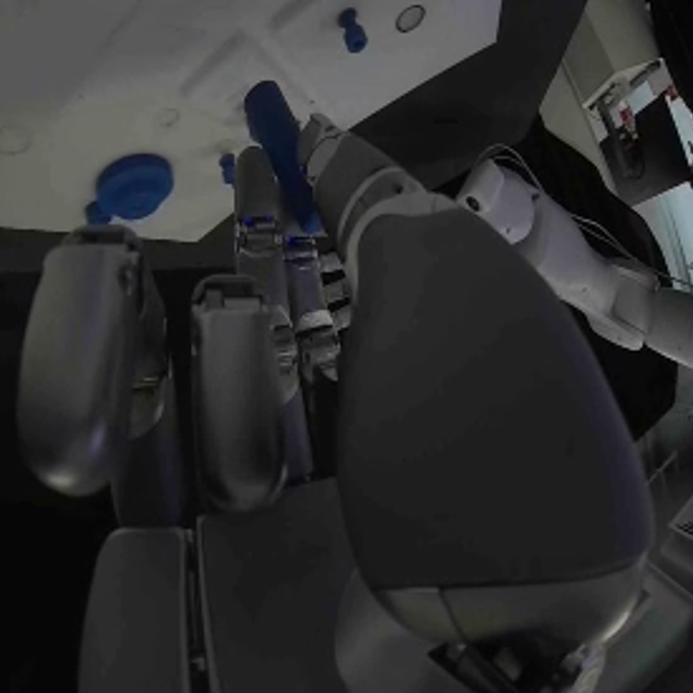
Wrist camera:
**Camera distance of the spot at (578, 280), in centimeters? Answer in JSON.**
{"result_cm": 44.0}

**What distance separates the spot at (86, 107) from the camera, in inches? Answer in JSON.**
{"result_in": 5.5}

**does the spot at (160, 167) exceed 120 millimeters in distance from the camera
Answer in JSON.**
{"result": true}

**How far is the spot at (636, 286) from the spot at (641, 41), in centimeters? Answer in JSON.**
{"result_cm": 140.6}

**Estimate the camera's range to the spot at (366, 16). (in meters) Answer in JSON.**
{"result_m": 0.170}

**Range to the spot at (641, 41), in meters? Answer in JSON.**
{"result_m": 0.898}

